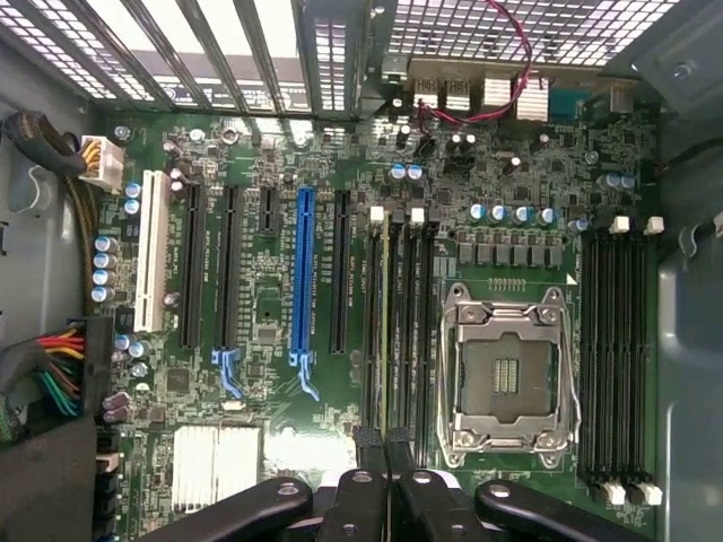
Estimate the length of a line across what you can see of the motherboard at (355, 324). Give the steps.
Actual size: about 30.7 cm
Opposite edges: (117, 326), (654, 322)
Size in the image = sqrt((654 - 117)^2 + (326 - 322)^2) = 537 px
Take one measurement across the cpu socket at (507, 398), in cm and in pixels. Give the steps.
Actual size: about 8.4 cm
Opposite edges: (507, 451), (509, 301)
Size in the image = sqrt((509 - 507)^2 + (451 - 301)^2) = 150 px
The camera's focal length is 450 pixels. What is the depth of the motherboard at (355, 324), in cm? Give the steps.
Distance from the camera = focal length * actual size / size in the image = 450 * 30.7 / 537 = 25.7 cm
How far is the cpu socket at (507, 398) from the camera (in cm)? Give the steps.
Distance from the camera = focal length * actual size / size in the image = 450 * 8.4 / 150 = 25.2 cm
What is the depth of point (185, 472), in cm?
23.5
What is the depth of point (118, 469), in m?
0.243
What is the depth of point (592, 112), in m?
0.259
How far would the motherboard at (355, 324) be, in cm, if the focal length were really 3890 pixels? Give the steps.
Distance from the camera = focal length * actual size / size in the image = 3890 * 30.7 / 537 = 222.4 cm
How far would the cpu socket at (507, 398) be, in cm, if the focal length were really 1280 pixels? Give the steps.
Distance from the camera = focal length * actual size / size in the image = 1280 * 8.4 / 150 = 71.7 cm
